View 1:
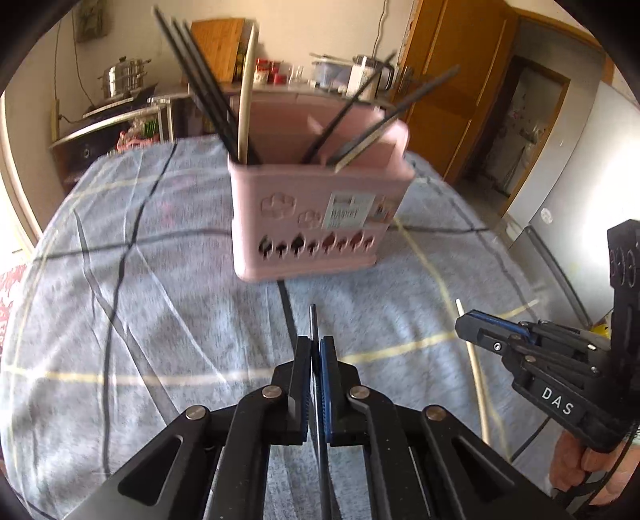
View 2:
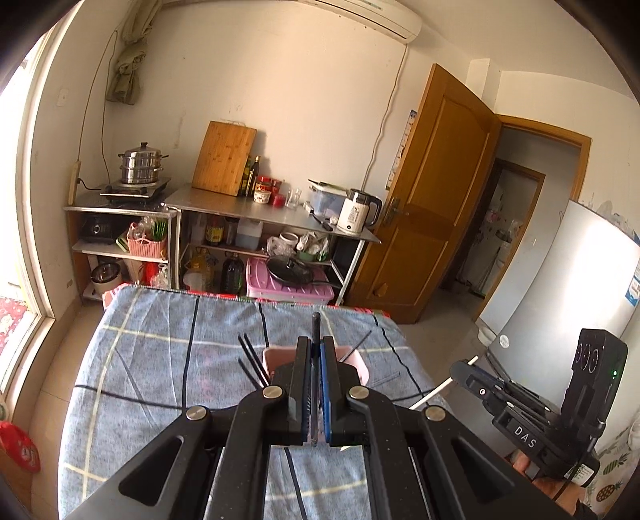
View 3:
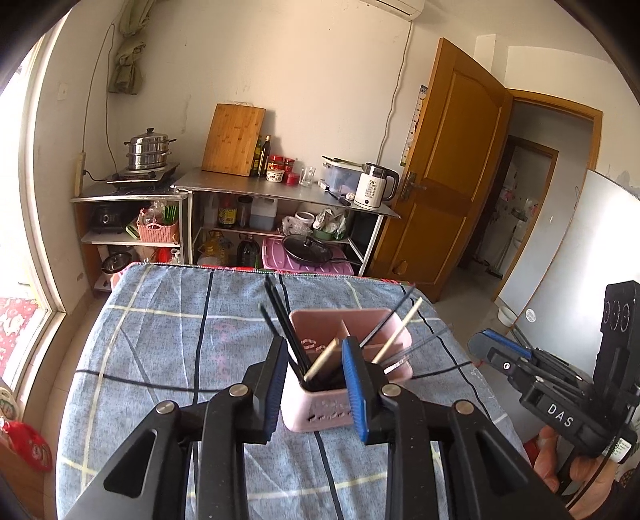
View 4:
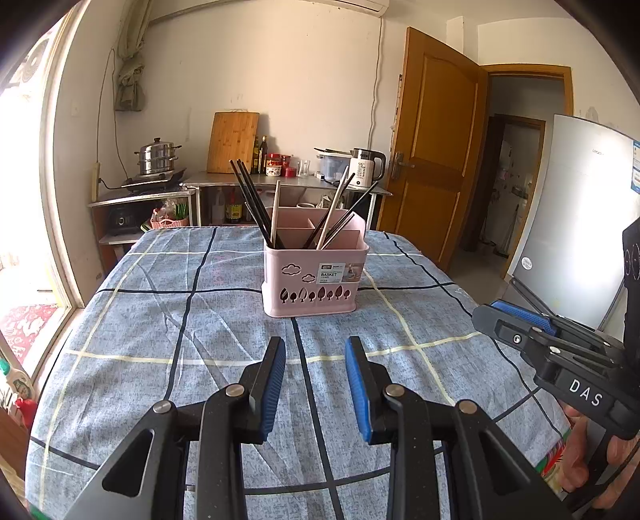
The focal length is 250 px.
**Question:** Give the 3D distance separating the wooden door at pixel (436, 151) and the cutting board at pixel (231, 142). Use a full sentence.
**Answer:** distance from the wooden door at pixel (436, 151) to the cutting board at pixel (231, 142) is roughly 137.1 cm

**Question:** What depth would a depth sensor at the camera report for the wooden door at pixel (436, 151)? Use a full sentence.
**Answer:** The scene depth at the wooden door at pixel (436, 151) is 137.4 cm.

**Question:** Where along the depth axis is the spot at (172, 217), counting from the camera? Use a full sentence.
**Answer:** The spot at (172, 217) appears at a camera distance of 118.0 cm.

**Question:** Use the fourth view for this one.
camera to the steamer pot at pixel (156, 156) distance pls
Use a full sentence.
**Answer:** The camera is separated from the steamer pot at pixel (156, 156) by 106.6 cm.

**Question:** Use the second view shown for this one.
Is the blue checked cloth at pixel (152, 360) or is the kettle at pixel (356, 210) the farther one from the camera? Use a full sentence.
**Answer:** Looking at the blue checked cloth at pixel (152, 360) and the kettle at pixel (356, 210), the one further back is the kettle.

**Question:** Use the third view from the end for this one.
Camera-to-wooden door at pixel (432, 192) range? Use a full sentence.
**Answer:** The wooden door at pixel (432, 192) lies at roughly 142.2 cm from the camera.

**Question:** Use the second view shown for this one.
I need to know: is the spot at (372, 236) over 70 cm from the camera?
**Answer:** yes

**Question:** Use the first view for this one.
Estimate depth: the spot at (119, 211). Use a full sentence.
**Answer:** The spot at (119, 211) appears at a camera distance of 24.2 cm.

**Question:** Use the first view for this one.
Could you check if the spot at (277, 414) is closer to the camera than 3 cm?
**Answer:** no

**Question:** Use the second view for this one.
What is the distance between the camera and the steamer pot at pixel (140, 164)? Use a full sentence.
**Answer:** The steamer pot at pixel (140, 164) appears at a camera distance of 92.9 cm.

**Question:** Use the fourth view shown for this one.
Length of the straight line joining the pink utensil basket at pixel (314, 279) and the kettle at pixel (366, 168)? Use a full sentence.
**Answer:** The vector from the pink utensil basket at pixel (314, 279) to the kettle at pixel (366, 168) has a length of 115.1 cm.

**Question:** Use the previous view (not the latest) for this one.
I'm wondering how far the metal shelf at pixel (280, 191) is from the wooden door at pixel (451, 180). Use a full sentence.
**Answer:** The wooden door at pixel (451, 180) and the metal shelf at pixel (280, 191) sit about 111.4 cm from each other.

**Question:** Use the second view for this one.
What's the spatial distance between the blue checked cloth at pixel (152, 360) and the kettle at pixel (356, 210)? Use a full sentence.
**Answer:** The distance of the blue checked cloth at pixel (152, 360) from the kettle at pixel (356, 210) is about 117.0 cm.

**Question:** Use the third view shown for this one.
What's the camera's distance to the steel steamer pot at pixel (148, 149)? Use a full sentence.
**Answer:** Measured from the camera, the steel steamer pot at pixel (148, 149) is 90.1 cm away.

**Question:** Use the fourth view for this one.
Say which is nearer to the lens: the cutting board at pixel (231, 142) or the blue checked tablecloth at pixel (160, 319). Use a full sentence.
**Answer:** Depth-wise, of the cutting board at pixel (231, 142) and the blue checked tablecloth at pixel (160, 319), the nearer is the blue checked tablecloth.

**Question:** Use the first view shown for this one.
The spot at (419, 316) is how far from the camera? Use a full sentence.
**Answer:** The depth of the spot at (419, 316) is 22.4 cm.

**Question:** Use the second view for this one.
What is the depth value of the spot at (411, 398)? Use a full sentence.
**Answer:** From the lens, the spot at (411, 398) is about 47.7 cm away.

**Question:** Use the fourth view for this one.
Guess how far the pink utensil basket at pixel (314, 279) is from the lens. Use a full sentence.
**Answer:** Relative to the camera, the pink utensil basket at pixel (314, 279) sits at a depth of 35.1 cm.

